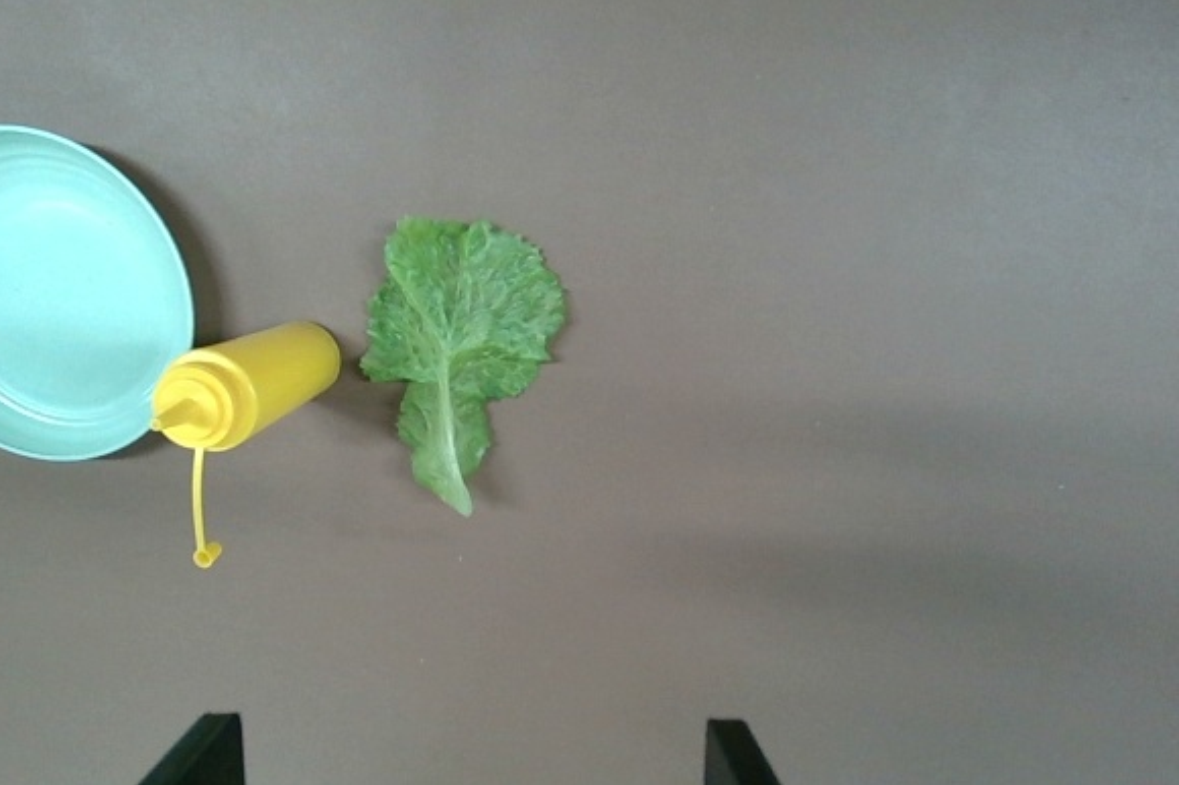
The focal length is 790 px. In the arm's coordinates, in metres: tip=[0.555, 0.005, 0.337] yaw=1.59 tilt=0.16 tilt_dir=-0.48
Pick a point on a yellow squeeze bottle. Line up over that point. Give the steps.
Yellow squeeze bottle: pixel (253, 383)
Where the gripper would land: (551, 409)
Error right in the picture ≈ -0.132 m
Error up in the picture ≈ 0.039 m
Picture right, in the arm's axes = (cos(yaw), sin(yaw)) = (cos(1.59), sin(1.59)) = (-0.019, 1.000)
Picture up, in the arm's axes = (-sin(yaw), cos(yaw)) = (-1.000, -0.019)
Move = error right × picture right + error up × picture up = -0.132 × (-0.019, 1.000) + 0.039 × (-1.000, -0.019) = (-0.036, -0.133) m
New position = tip + move = (0.555, 0.005) + (-0.036, -0.133) = (0.519, -0.128) m
Length of the move = √((-0.036)² + (-0.133)²) = 0.138 m
Lined up to begin with (within 0.02 m)? 0.138 ≥ 0.02, so no
